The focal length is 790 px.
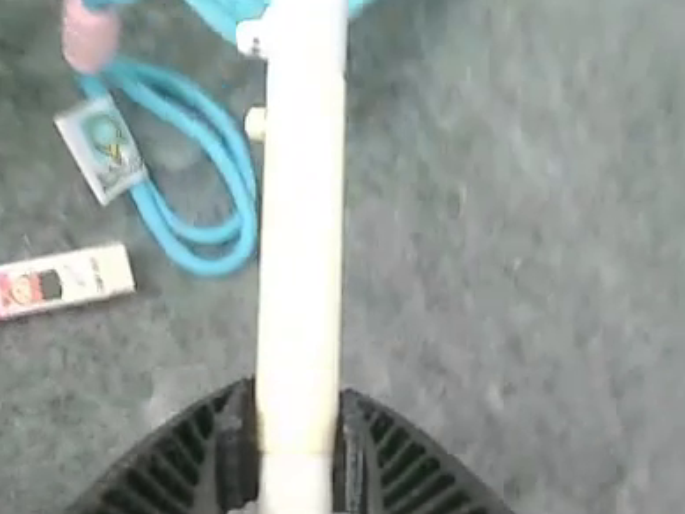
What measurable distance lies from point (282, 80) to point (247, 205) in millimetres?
154

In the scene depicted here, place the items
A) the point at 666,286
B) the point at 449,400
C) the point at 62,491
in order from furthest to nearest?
the point at 666,286
the point at 449,400
the point at 62,491

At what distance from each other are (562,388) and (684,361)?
0.061 m

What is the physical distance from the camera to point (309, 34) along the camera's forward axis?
0.440 ft

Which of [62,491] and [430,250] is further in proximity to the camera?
[430,250]

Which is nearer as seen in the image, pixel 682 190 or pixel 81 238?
pixel 81 238

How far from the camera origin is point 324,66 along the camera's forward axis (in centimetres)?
13.4

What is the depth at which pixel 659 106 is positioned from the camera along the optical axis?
0.350 m

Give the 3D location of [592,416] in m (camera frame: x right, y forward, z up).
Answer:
(0.102, 0.322, -0.065)

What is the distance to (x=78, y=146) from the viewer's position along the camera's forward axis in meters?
0.273

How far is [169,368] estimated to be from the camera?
27.6 centimetres

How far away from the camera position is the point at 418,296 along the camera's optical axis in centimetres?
30.6

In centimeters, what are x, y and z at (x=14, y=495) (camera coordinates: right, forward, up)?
(-10.6, 25.7, -7.8)

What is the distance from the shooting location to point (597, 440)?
322mm

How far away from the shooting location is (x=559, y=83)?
1.104 ft

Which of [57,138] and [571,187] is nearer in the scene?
[57,138]

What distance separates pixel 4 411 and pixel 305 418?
0.170 m

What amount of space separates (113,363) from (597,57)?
235mm

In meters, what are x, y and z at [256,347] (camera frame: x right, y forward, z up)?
(-0.031, 0.285, -0.033)

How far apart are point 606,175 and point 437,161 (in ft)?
0.257

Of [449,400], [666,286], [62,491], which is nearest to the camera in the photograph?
[62,491]

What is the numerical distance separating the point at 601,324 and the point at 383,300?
97 mm

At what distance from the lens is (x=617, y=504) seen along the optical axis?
1.051 feet
